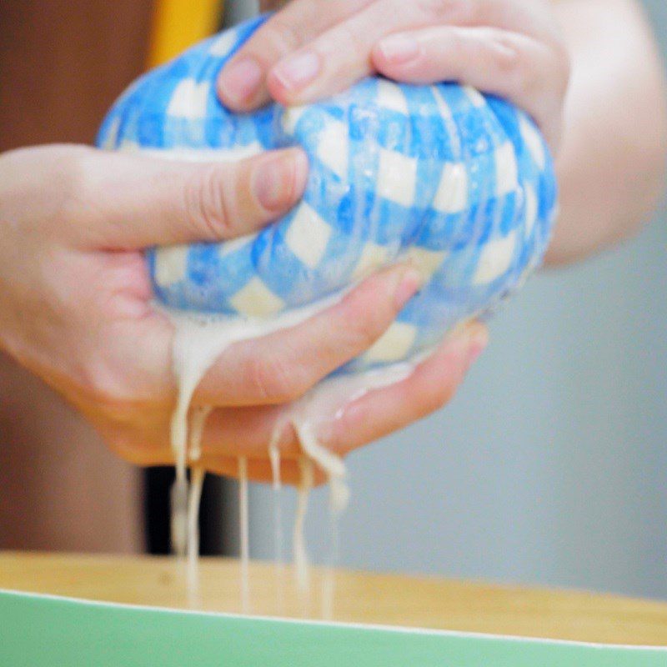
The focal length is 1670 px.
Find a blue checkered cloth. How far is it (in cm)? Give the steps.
Position in the image: (355, 194)
Edge pixels: (98, 141), (549, 228)
Size in the image = √((549 - 98)² + (228 - 141)²) = 459 px
True size ≈ 12.5 cm
Distance from the camera = focal length · true size / size in the image = 1670 · 12.5 / 459 = 45.5 cm
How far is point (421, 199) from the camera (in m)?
0.449
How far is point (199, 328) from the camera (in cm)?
47.0
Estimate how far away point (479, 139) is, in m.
0.454
